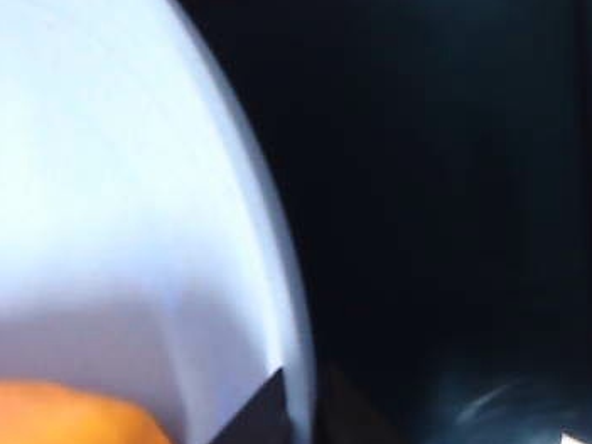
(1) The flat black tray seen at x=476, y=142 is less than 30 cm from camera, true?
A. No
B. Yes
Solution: B. Yes
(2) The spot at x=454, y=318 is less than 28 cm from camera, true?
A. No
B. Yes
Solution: B. Yes
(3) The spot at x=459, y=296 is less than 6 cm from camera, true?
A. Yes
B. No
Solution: B. No
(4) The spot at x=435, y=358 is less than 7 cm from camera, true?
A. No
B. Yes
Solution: A. No
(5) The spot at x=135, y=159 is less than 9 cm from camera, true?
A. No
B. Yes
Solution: A. No
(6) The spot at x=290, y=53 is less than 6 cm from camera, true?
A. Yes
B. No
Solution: B. No
